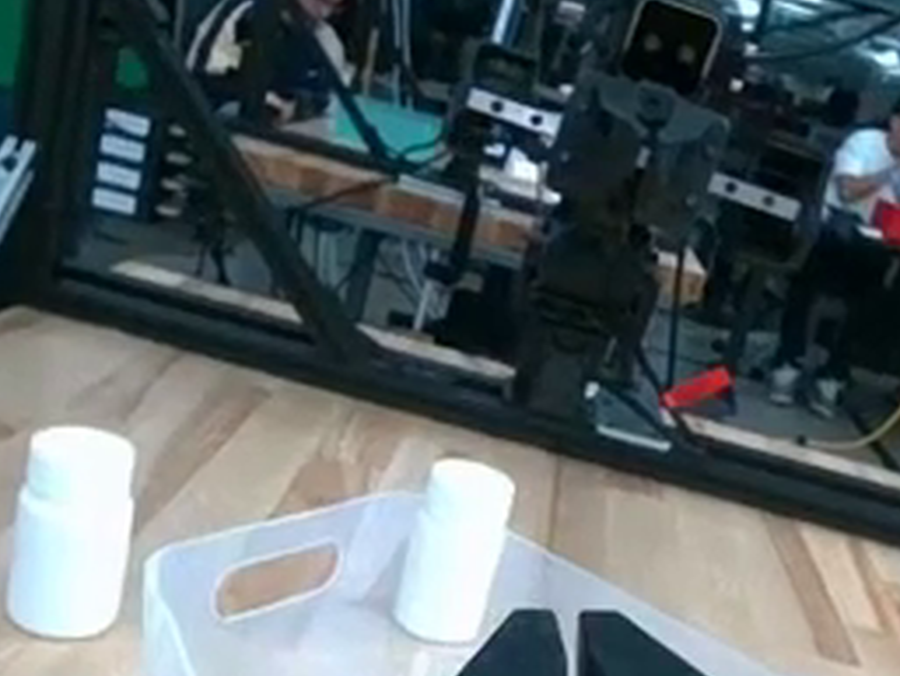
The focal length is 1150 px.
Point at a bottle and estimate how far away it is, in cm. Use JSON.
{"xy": [75, 502], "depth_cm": 40.6}
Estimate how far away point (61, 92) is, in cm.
72.0
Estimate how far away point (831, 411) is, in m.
4.212
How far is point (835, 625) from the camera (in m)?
0.625
